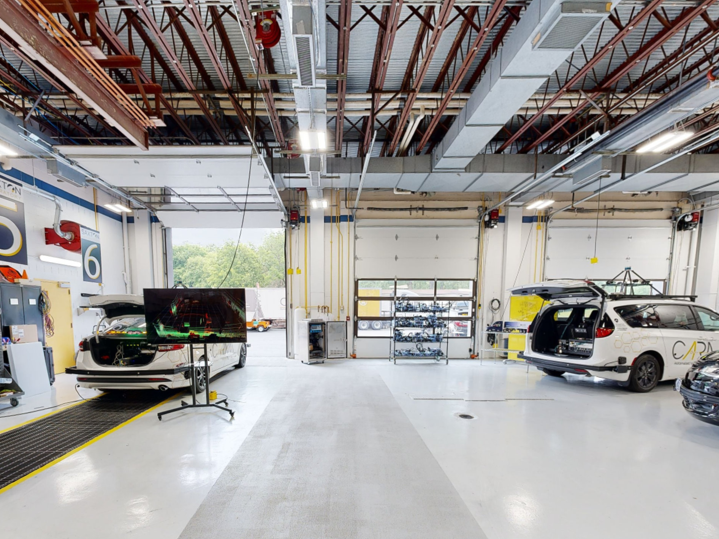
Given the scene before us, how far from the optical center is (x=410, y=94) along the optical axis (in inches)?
269

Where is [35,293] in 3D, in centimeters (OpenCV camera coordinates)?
(-576, 53, 747)

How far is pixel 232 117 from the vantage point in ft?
28.0

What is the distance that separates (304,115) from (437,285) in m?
6.04

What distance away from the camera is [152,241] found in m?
11.5

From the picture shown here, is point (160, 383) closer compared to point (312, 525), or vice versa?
point (312, 525)

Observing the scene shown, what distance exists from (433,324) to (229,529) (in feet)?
27.7

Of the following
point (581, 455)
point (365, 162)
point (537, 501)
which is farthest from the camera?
point (365, 162)

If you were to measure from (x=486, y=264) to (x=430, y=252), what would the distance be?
56.5 inches

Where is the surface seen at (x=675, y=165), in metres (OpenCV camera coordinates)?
(6.08, -1.78, 9.74)

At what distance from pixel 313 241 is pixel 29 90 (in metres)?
6.02

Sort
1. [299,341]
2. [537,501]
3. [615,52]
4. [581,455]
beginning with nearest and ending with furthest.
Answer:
[537,501], [581,455], [615,52], [299,341]

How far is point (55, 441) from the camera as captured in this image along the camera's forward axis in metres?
3.89

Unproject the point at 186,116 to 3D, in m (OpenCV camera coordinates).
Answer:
(-3.14, -2.50, 8.24)

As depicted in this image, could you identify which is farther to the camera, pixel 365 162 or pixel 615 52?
pixel 365 162

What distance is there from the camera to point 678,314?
22.8 feet

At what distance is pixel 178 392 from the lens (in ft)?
20.6

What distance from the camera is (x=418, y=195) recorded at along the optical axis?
37.1 feet

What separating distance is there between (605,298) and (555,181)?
400 centimetres

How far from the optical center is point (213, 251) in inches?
1208

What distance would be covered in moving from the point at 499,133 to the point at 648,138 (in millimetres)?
2749

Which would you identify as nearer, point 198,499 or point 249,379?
point 198,499

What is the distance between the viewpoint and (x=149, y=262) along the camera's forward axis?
11.5 m
